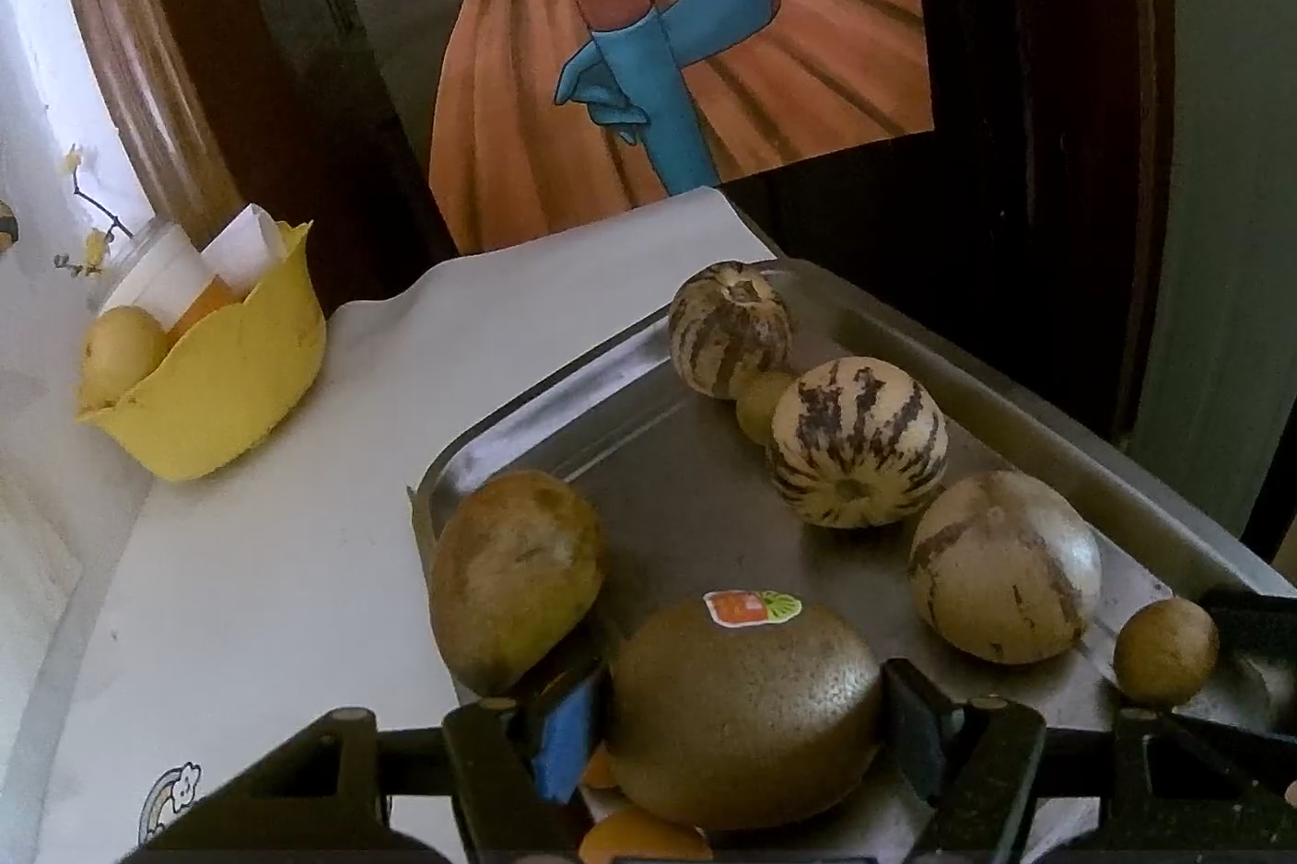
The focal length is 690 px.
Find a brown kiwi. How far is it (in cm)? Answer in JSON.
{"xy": [739, 729], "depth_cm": 12.6}
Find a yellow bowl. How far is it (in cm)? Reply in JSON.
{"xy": [248, 362], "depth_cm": 32.1}
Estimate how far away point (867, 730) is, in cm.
13.4
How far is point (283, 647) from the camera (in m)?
0.240
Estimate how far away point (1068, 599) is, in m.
0.147
